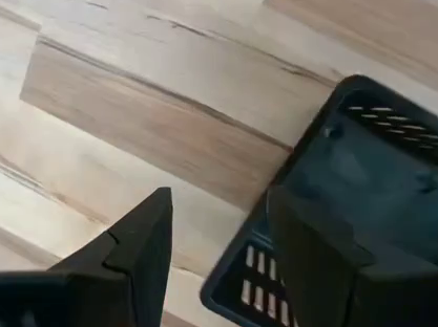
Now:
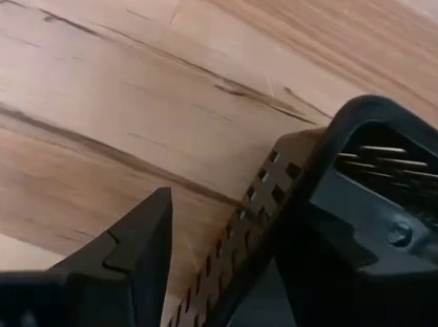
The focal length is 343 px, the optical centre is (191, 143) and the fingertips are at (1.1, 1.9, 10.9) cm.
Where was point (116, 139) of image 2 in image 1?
[211, 102]
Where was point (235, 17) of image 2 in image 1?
[296, 19]
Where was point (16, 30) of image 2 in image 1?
[156, 34]
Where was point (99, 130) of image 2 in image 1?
[201, 96]
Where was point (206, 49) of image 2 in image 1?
[275, 42]
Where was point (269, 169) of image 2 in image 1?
[310, 122]
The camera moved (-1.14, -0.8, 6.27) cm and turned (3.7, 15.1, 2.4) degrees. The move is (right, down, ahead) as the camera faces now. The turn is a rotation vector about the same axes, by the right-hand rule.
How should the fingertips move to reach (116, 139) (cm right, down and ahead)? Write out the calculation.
Match in image 1: (211, 102)
Lens distortion: small
With the camera's turn undone = (211, 102) rotated by (-3.7, -15.1, -2.4) degrees = (118, 125)
Shift in y = 125 - 139 = -14 px
Pixels from centre = 125 - 143 = -18 px
Depth = (focal length · move down - pixels from centre · move ahead) / shift = (343 · (-0.8) - (-18) · 6.27) / (-14) = (-274.4 - (-112.86)) / (-14) = -161.54 / (-14) = 11.5 cm
Right of the camera = (x - centre x) · depth / focal length = (116 - 191) · 11.5 / 343 = -2.5 cm
Down from the camera = (y - centre y) · depth / focal length = (139 - 143) · 11.5 / 343 = -0.1 cm
From the fingertips = (right, down, depth) - fingertips = (-2.5, -0.1, 11.5) - (1.1, 1.9, 10.9) = (-3.6, -2.0, 0.6) cm
Is that point where the fingertips would close? maybe
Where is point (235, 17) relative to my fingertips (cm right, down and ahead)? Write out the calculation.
Match in image 1: (296, 19)
Lens distortion: small
With the camera's turn undone = (296, 19) rotated by (-3.7, -15.1, -2.4) degrees = (197, 46)
Shift in x = 197 - 235 = -38 px
Pixels from centre = 197 - 191 = 6 px
Depth = (focal length · move right - pixels from centre · move ahead) / shift = (343 · (-1.14) - 6 · 6.27) / (-38) = (-391.02 - 37.62) / (-38) = -428.64 / (-38) = 11.3 cm
Right of the camera = (x - centre x) · depth / focal length = (235 - 191) · 11.3 / 343 = 1.4 cm
Down from the camera = (y - centre y) · depth / focal length = (17 - 143) · 11.3 / 343 = -4.2 cm
From the fingertips = (right, down, depth) - fingertips = (1.4, -4.2, 11.3) - (1.1, 1.9, 10.9) = (0.3, -6.1, 0.4) cm
Is that point where the fingertips would close? no
